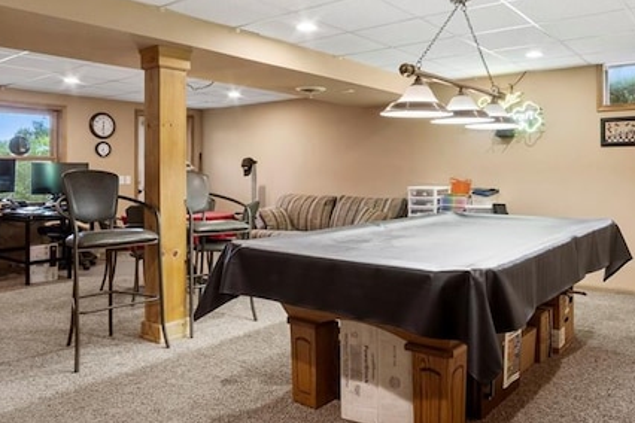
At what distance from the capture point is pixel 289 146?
28.8 feet

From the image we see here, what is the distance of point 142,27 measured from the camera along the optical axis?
398 centimetres

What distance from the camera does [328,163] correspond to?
27.0 feet

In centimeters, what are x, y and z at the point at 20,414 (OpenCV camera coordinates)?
(-151, 104, 293)

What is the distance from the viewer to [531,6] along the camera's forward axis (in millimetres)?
3893

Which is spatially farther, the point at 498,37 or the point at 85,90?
the point at 85,90

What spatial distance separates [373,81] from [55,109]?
4.71 meters

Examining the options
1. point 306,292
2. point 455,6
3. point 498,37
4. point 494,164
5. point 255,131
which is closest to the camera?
point 306,292

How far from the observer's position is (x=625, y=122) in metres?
5.55

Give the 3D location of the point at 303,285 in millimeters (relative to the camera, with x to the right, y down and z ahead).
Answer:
(-61, 339, 2546)

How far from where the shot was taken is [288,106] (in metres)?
8.76

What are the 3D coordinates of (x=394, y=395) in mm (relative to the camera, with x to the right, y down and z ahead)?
(367, 875, 2602)

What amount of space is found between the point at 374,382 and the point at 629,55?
4.57m

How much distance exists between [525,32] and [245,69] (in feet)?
8.16

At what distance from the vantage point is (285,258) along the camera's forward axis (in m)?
2.63

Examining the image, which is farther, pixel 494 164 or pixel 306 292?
pixel 494 164

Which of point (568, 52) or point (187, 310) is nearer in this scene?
point (187, 310)

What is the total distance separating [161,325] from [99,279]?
300cm

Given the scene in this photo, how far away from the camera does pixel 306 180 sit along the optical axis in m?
8.55

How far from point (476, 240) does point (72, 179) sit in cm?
263

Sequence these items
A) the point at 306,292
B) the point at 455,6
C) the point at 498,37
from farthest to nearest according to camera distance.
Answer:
1. the point at 498,37
2. the point at 455,6
3. the point at 306,292

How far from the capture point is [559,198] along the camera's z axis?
6.01 meters

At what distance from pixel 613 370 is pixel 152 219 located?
3.34 metres
